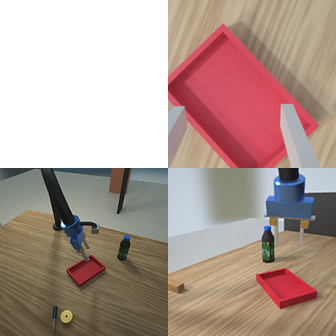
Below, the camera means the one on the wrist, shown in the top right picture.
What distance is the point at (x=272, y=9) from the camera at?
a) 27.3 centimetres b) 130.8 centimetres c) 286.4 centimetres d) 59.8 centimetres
a
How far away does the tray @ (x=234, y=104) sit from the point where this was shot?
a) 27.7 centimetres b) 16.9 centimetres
a
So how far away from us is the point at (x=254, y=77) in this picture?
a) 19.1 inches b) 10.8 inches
b
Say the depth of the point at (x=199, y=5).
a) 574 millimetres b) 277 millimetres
b
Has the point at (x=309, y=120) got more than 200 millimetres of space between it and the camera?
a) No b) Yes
b
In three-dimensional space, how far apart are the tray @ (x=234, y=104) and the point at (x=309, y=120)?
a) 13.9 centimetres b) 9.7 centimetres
b
